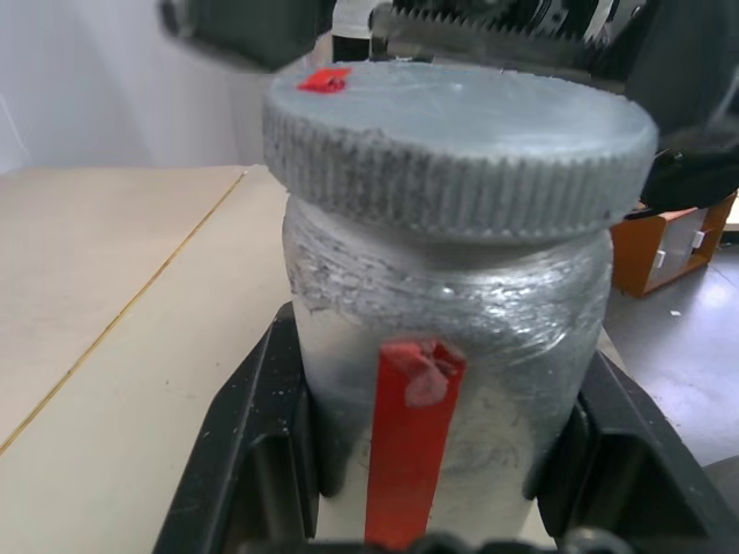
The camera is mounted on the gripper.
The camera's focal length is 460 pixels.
Prompt: Is the spot at (463, 519) nearer to the camera than the spot at (432, 31), or the other way round?
Response: spot at (463, 519)

Prompt: Which is further off, the spot at (517, 57) or the spot at (37, 416)?
Response: spot at (37, 416)

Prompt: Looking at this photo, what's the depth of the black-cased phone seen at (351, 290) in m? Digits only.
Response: No black-cased phone visible

Prompt: Point to the jar.
Response: (449, 311)

